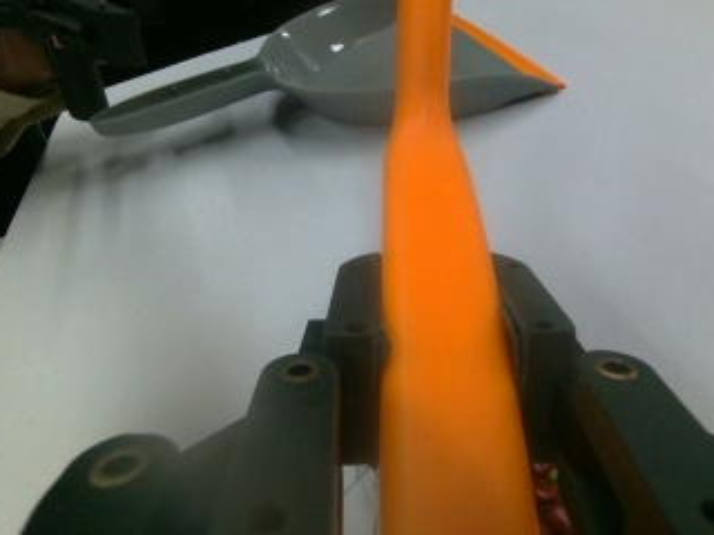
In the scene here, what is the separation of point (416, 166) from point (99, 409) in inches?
6.22

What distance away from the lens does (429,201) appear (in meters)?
0.092

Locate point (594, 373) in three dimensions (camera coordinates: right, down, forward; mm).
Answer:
(34, 15, 66)

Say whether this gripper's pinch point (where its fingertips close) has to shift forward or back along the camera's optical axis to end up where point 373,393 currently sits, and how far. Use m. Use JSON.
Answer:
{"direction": "back", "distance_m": 0.033}

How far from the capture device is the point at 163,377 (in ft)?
0.618

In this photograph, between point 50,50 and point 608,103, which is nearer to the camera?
point 608,103

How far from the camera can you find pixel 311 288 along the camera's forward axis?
0.658 ft

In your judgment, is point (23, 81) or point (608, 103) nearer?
point (608, 103)

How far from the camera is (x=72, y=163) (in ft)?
1.150

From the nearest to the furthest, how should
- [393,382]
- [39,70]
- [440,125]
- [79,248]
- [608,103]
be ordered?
[393,382] < [440,125] < [608,103] < [79,248] < [39,70]

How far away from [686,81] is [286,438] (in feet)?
0.891

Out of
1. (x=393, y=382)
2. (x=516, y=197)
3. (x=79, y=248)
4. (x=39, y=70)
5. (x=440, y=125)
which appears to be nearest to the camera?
(x=393, y=382)

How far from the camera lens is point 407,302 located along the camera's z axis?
85mm

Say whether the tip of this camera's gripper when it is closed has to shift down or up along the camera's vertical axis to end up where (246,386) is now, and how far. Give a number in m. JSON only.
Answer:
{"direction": "down", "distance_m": 0.036}

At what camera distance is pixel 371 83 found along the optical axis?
0.316 meters

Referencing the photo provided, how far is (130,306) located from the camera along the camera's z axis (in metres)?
0.225

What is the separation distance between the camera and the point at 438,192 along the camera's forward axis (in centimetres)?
9.3

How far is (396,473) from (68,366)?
189 millimetres

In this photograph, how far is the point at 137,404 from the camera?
0.183 meters

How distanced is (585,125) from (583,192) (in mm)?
52

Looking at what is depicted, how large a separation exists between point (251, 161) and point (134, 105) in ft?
0.250

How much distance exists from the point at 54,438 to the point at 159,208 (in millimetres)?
136

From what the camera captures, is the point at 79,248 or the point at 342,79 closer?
the point at 79,248

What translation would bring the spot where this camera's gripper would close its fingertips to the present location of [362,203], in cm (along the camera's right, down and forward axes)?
(-1.3, -3.7, 12.0)

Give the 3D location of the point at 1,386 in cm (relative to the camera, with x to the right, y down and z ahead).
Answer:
(-14.8, 5.0, 21.1)

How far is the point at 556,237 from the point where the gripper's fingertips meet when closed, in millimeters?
97

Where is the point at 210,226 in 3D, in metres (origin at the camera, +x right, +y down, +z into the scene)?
(-0.074, -0.021, 0.253)
